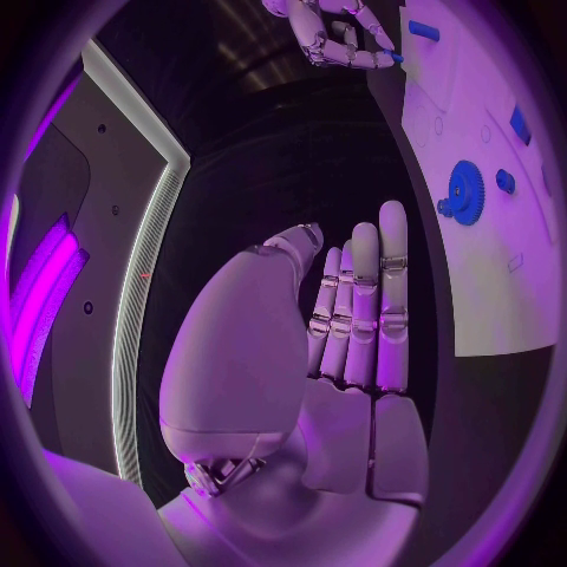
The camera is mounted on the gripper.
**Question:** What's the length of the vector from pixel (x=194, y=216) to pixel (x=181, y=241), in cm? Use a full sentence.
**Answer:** Measured in 3D, the distance from pixel (x=194, y=216) to pixel (x=181, y=241) is 20.8 centimeters.

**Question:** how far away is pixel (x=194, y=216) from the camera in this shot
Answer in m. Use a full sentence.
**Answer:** In this image, the depth of pixel (x=194, y=216) is roughly 1.198 meters.

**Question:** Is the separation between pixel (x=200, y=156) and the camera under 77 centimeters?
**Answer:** No.

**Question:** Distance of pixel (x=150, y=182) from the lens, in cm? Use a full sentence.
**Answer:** The camera sees pixel (x=150, y=182) at a depth of 132.4 centimeters.

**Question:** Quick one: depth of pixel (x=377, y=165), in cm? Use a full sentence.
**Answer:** The z-distance from the camera to pixel (x=377, y=165) is 66.4 centimeters.

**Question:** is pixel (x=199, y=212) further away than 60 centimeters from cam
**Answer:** Yes.

